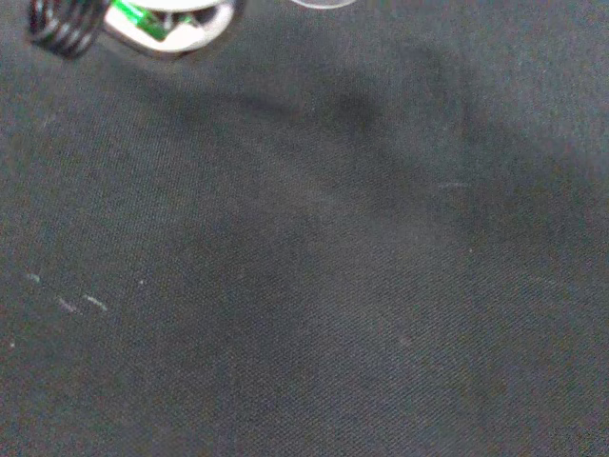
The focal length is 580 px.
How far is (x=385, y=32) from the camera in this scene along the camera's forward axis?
7.63 inches

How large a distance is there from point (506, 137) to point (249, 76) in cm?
8.3

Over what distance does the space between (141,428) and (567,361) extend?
0.112 m

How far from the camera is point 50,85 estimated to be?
6.23 inches

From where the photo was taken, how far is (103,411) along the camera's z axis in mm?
129

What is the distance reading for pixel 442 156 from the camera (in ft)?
0.584

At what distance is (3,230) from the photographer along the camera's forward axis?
0.140 metres

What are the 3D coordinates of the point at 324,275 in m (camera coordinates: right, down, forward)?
(0.005, 0.012, 0.153)

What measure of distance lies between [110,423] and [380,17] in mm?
148

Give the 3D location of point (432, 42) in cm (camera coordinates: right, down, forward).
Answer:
(4.2, -6.3, 19.6)

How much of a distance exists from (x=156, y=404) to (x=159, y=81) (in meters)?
0.089

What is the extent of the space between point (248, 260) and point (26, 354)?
0.055 metres

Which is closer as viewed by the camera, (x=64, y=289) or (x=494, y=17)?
(x=64, y=289)

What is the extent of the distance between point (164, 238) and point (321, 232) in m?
0.041

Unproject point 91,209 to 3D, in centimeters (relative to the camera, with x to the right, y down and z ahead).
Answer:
(-5.4, -0.5, 14.7)

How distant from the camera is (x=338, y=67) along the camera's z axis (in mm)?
183

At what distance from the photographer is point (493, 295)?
162 millimetres

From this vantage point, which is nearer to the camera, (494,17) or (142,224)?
(142,224)

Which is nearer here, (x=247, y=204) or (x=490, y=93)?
(x=247, y=204)

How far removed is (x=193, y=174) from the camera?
6.17 inches

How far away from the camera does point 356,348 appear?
14.7cm

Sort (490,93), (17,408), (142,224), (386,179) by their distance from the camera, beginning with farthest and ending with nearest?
(490,93), (386,179), (142,224), (17,408)

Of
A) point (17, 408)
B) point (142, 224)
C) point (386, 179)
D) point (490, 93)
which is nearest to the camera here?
point (17, 408)
